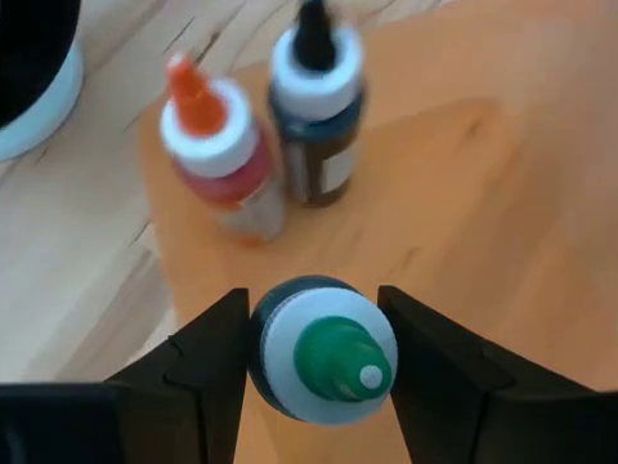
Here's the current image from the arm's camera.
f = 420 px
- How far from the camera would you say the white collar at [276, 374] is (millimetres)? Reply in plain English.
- The depth is 83 mm.
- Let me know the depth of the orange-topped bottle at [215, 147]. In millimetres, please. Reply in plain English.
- Somewhere near 119 mm.
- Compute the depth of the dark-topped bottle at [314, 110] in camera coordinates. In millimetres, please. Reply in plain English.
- The camera is 129 mm from the dark-topped bottle at [314, 110].
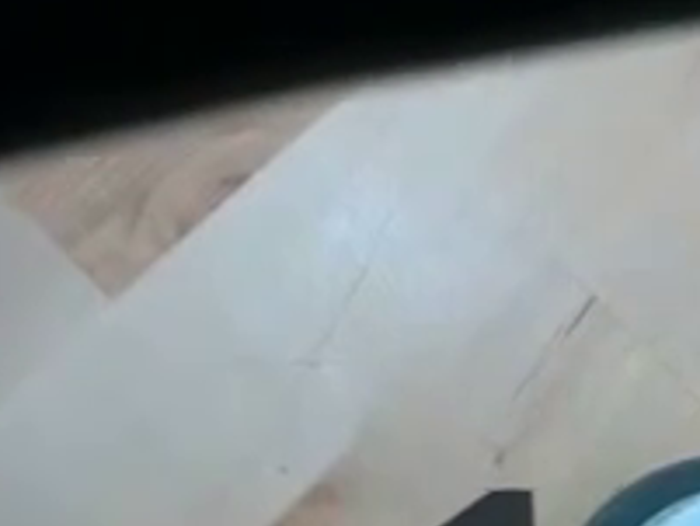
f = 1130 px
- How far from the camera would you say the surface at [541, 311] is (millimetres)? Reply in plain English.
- The depth is 186 mm.
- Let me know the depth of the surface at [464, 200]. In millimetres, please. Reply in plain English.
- Somewhere near 194 mm.
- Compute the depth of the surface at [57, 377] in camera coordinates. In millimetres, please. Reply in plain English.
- The camera is 201 mm from the surface at [57, 377].
